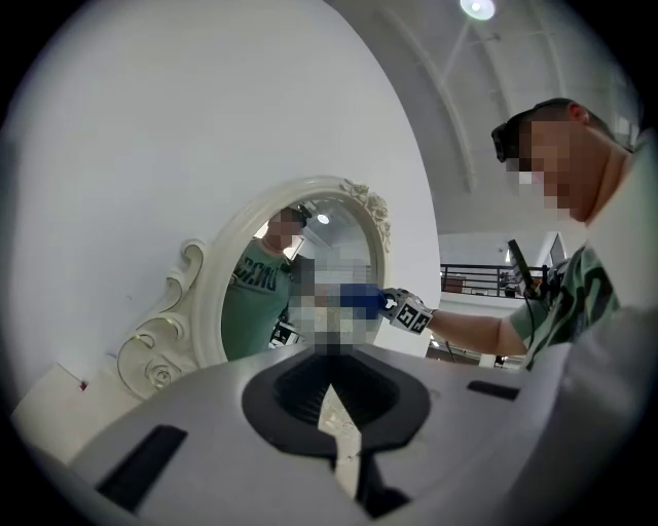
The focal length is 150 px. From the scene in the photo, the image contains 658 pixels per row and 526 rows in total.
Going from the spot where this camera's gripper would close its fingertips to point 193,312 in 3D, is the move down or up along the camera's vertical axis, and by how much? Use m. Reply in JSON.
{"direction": "down", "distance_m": 0.028}

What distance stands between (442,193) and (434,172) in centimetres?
74.3

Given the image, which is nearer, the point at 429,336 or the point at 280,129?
the point at 280,129

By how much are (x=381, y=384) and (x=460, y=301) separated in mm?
4214

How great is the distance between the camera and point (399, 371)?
0.063 m

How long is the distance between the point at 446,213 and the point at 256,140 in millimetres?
5794

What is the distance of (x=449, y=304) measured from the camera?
10.144ft

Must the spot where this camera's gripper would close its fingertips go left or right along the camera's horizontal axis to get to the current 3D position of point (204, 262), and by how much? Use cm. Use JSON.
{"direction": "left", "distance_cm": 20.7}

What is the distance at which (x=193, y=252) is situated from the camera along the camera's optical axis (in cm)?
19.8

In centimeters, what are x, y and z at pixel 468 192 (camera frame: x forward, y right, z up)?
(350.7, 415.8, 211.5)

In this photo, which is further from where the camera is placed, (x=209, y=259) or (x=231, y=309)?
(x=231, y=309)

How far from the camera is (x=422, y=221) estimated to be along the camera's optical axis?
996 millimetres

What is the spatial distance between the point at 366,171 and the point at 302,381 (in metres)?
0.636

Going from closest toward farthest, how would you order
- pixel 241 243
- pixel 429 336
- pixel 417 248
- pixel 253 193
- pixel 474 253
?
pixel 241 243 → pixel 253 193 → pixel 417 248 → pixel 429 336 → pixel 474 253

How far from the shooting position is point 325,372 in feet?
0.314

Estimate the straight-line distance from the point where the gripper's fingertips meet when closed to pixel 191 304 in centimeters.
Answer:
24.6

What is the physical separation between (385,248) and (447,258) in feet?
18.863

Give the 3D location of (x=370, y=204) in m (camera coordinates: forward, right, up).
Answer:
(0.471, 0.131, 0.186)

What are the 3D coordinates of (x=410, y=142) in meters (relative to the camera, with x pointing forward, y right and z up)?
(0.980, 0.652, 0.973)

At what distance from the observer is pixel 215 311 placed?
8.53 inches

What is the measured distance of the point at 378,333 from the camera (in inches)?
21.84

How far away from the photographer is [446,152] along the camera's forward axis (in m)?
3.023

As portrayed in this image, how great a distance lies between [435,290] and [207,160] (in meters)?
1.833

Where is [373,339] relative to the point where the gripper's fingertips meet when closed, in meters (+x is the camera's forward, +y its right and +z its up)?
(0.404, 0.150, -0.223)

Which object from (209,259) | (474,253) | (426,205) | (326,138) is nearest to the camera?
(209,259)

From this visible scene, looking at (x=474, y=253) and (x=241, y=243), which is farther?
(x=474, y=253)

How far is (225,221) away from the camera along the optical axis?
257 mm
